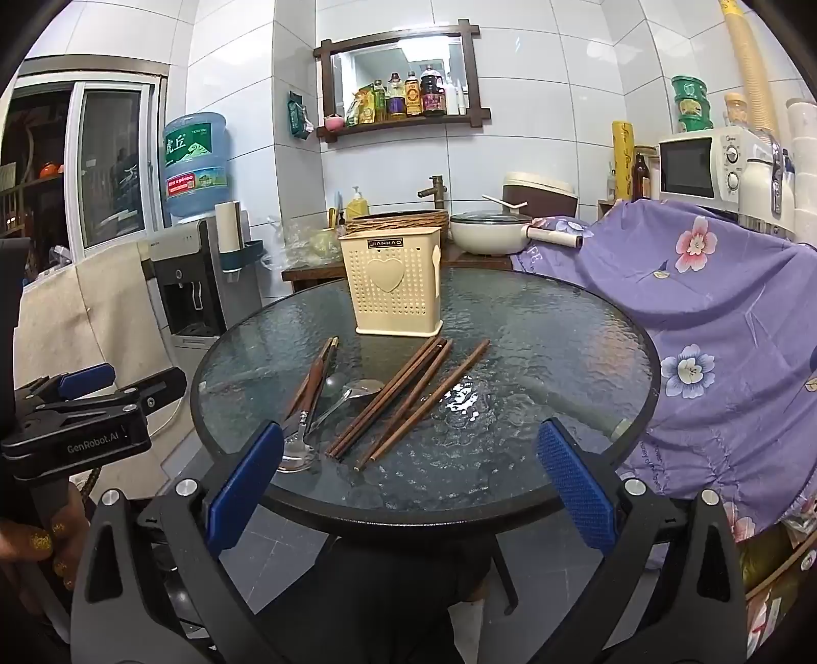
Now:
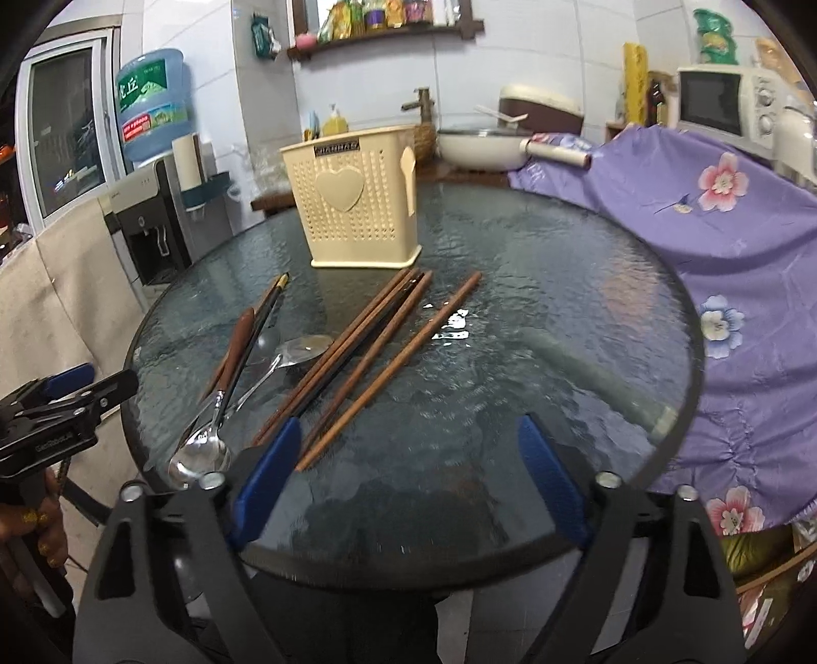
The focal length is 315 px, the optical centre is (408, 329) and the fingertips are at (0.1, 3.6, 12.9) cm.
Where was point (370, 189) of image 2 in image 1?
[409, 276]
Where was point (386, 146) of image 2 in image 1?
[423, 245]
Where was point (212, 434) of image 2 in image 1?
[299, 441]
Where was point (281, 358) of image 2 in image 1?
[350, 391]
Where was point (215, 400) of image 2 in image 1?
[299, 418]
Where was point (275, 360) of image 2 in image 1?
[346, 393]
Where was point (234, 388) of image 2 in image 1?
[315, 411]
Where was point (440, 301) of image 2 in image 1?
[460, 360]
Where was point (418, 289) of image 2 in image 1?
[444, 351]
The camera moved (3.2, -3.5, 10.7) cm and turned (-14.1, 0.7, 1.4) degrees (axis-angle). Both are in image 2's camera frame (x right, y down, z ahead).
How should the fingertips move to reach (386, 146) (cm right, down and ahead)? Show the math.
In image 1: (423, 245)
Lens distortion: too large to triangulate
Depth by eye ≈ 26.7 cm
Right of the camera ≈ -2.1 cm
Down from the camera ≈ -17.7 cm
From the fingertips = (right, down, depth) - fingertips = (-2.1, -17.7, 26.7) - (0.1, 3.6, 12.9) = (-2.2, -21.3, 13.8) cm
Is that point where the fingertips would close? no
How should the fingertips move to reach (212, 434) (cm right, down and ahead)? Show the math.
In image 1: (299, 441)
Lens distortion: too large to triangulate
Depth by eye ≈ 18.1 cm
Right of the camera ≈ -13.7 cm
Down from the camera ≈ 7.3 cm
From the fingertips = (right, down, depth) - fingertips = (-13.7, 7.3, 18.1) - (0.1, 3.6, 12.9) = (-13.8, 3.7, 5.2) cm
Is that point where the fingertips would close? no
